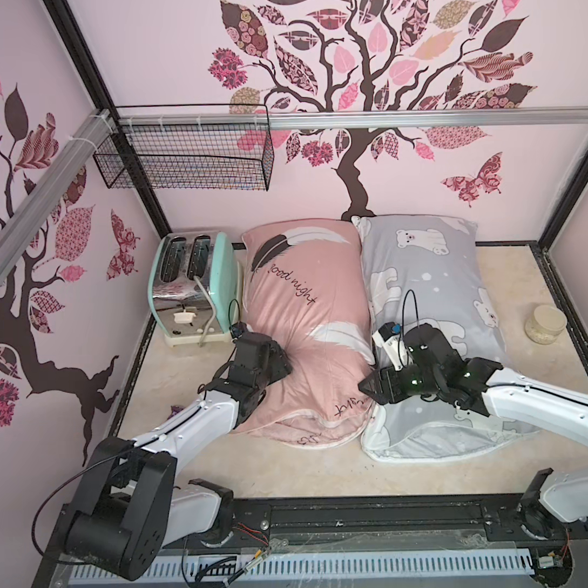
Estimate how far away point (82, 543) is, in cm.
41.1
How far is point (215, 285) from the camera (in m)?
0.913
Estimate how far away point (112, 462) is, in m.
0.434
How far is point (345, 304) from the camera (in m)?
0.915
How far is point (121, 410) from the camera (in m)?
0.966
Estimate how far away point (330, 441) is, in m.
0.839
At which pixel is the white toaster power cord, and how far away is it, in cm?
(209, 324), 94.0 cm
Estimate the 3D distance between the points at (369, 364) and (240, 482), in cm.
35.8
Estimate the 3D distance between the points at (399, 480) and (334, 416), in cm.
18.9
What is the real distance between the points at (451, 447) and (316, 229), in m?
0.642
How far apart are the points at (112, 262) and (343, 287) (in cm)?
57.3
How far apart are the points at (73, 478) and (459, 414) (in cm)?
70.0
